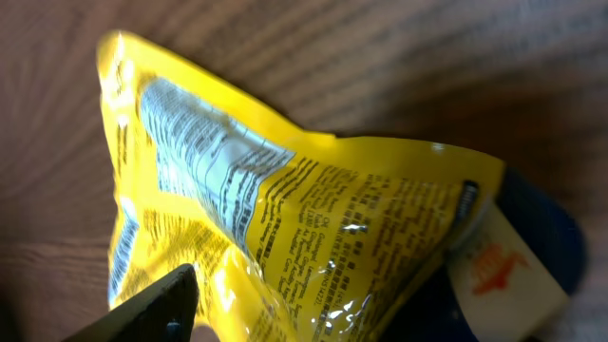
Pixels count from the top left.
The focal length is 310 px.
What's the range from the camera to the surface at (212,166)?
10.4 cm

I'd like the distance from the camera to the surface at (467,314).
6.5 cm

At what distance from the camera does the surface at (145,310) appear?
6.6 cm

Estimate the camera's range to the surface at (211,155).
10.6 cm

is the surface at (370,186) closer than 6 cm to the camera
no

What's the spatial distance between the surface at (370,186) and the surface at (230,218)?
4.5 cm

